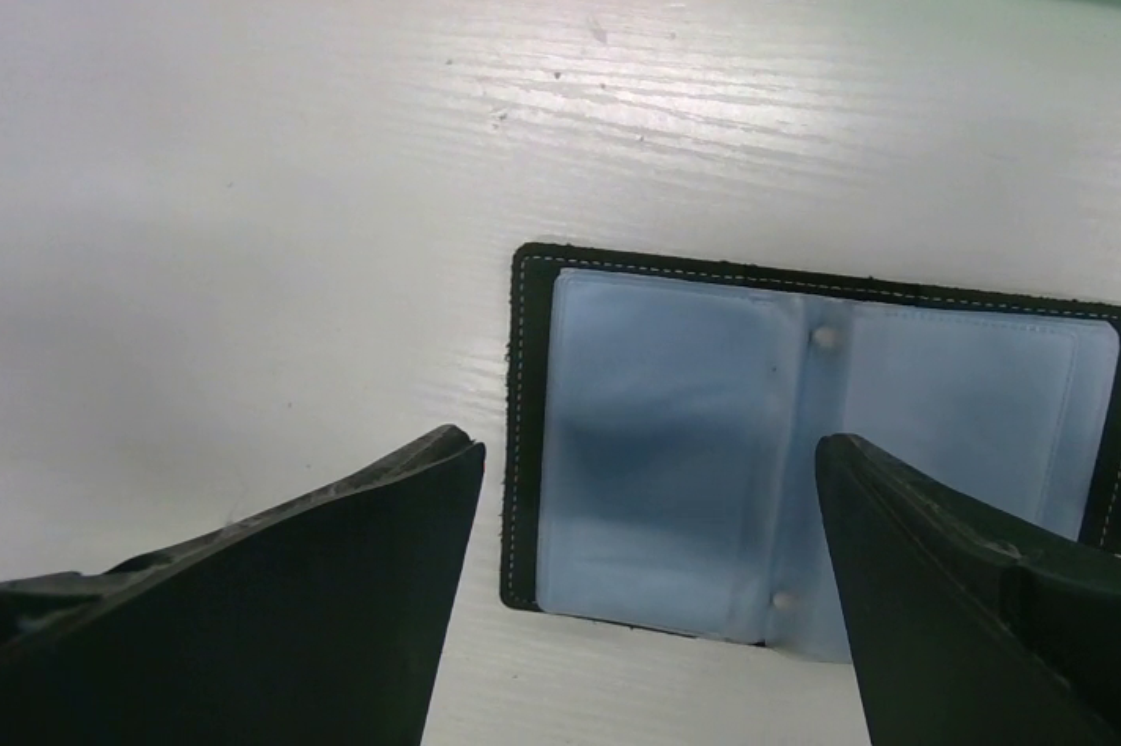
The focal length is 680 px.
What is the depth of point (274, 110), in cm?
18.1
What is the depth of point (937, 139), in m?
0.161
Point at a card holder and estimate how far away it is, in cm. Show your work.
Position in the image: (693, 364)
Edges: (799, 653), (841, 278)
Span in pixels = sqrt((841 - 799)^2 + (653 - 278)^2) = 377 px
True span: about 10.3 cm
Distance = focal length * true span / span in pixels = 680 * 10.3 / 377 = 18.6 cm
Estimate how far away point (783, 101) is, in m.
0.164
